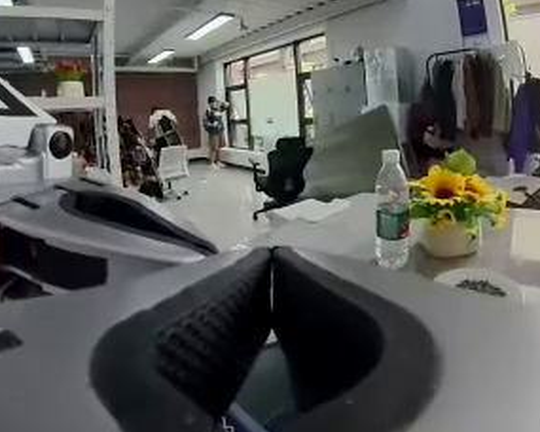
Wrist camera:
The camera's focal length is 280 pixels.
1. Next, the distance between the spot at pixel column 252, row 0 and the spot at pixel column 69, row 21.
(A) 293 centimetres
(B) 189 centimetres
A
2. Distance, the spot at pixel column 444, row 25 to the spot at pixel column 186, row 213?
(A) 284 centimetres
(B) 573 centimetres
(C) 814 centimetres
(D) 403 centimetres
D
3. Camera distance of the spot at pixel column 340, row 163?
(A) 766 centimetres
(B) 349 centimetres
B
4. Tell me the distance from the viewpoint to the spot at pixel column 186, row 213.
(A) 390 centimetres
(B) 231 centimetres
A
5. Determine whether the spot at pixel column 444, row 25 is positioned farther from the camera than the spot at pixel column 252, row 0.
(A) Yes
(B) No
B
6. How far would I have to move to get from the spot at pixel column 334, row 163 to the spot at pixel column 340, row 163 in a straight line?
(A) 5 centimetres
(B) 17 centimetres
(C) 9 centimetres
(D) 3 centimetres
C
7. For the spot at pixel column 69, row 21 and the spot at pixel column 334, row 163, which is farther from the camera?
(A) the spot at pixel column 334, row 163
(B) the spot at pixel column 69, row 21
A
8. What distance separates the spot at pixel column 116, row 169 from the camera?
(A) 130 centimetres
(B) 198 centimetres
A
